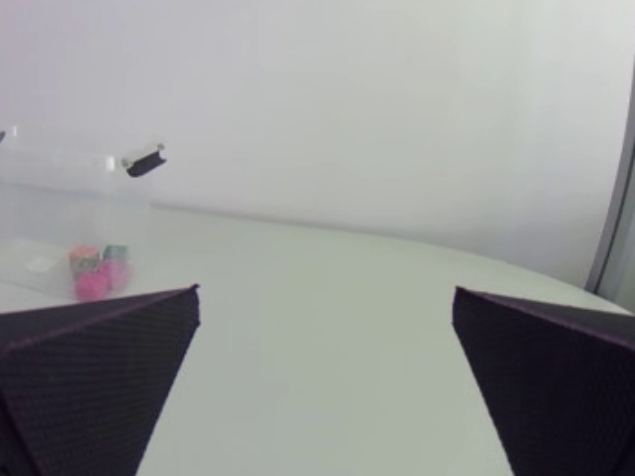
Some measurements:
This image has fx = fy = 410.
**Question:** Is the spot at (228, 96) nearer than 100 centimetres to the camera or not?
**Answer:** yes

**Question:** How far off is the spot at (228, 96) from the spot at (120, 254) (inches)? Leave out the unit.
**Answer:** 16.6

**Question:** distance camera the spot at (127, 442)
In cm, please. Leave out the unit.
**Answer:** 6.9

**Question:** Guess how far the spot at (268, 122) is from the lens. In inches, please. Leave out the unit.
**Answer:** 29.8

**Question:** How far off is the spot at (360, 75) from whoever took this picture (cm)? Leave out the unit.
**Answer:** 72.4

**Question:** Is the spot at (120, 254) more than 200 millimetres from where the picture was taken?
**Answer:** yes

